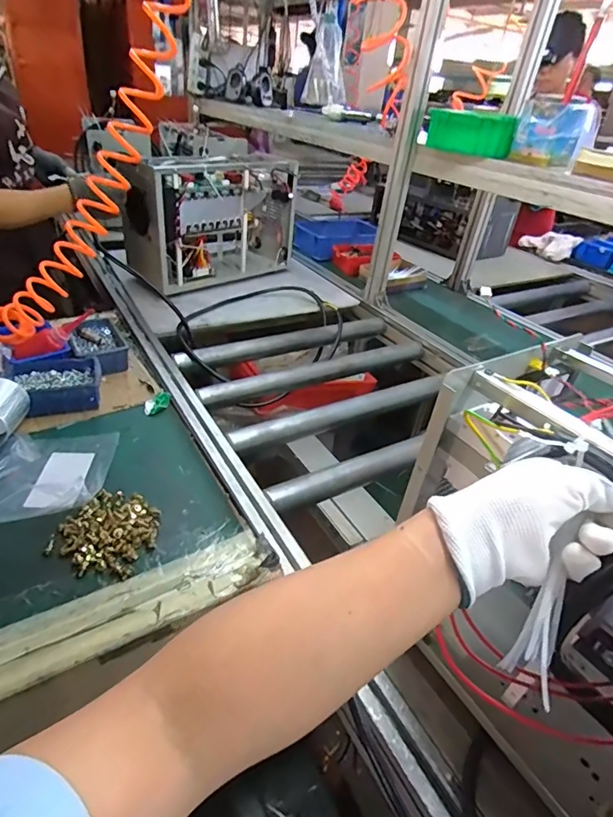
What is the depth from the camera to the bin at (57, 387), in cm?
75.3
